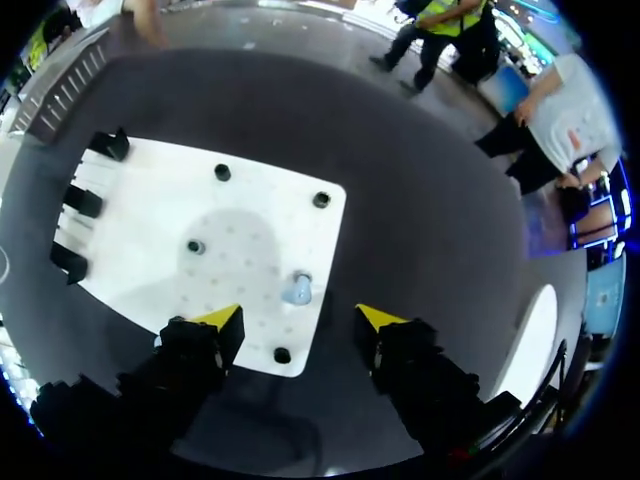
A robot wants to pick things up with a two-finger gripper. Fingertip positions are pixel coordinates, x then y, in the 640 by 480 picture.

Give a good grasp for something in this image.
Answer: [[276, 280], [322, 291]]

